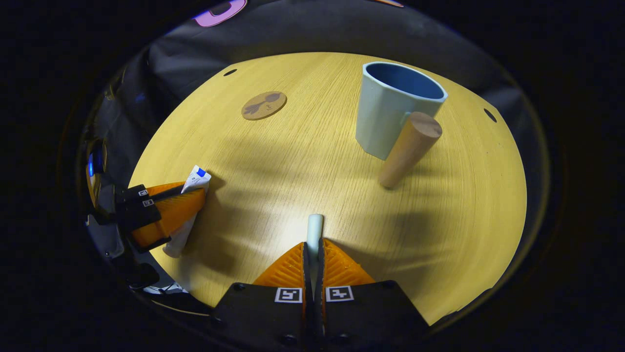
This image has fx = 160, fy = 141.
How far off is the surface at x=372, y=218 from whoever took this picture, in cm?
Estimated at 14.6 cm.
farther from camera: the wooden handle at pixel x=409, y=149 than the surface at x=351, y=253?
No.
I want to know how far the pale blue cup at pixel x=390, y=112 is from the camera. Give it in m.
0.101 m.
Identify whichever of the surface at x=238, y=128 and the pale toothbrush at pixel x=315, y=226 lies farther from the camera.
That would be the surface at x=238, y=128.
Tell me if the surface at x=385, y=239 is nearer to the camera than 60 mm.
No.
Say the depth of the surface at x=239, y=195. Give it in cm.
It's 17.6 cm away.
